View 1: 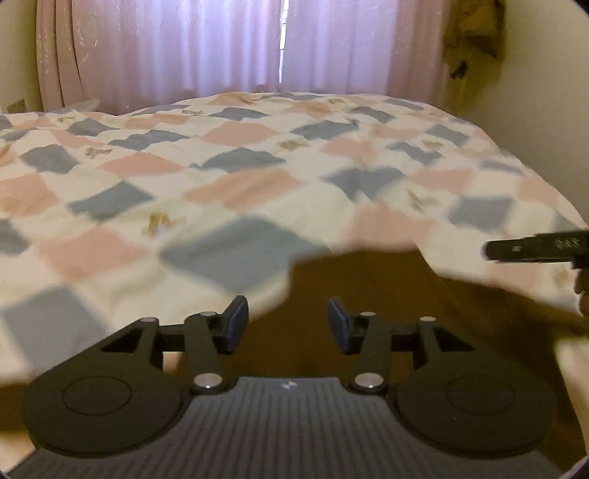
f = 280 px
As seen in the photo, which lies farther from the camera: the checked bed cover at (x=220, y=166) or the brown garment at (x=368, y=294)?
checked bed cover
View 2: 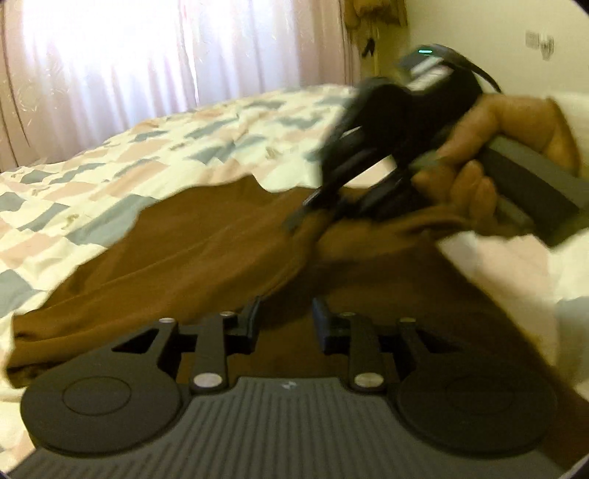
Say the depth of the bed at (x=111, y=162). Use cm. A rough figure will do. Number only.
63
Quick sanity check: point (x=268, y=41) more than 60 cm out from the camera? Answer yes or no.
Yes.
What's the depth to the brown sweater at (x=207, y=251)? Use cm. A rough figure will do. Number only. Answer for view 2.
27
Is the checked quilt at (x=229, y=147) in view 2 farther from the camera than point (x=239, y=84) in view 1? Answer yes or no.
No.
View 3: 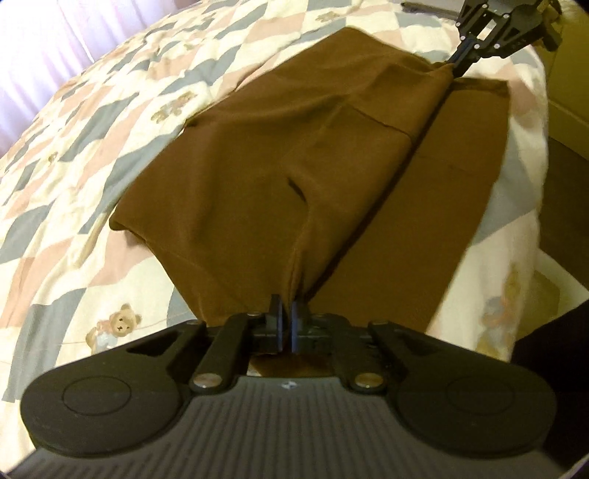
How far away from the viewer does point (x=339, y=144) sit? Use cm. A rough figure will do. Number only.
20
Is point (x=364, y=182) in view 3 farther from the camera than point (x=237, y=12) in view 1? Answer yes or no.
No.
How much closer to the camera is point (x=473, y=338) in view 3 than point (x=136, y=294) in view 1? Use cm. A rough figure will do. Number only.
15
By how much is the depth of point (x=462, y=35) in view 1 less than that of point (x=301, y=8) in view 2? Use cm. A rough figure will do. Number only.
24
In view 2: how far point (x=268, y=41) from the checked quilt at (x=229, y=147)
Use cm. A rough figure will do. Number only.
129
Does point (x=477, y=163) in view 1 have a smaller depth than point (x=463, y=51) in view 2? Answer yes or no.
Yes.
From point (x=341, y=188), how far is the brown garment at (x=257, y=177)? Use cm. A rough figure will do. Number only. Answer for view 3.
6
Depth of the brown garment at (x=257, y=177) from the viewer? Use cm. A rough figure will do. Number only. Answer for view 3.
19
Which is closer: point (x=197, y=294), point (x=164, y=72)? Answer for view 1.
point (x=197, y=294)
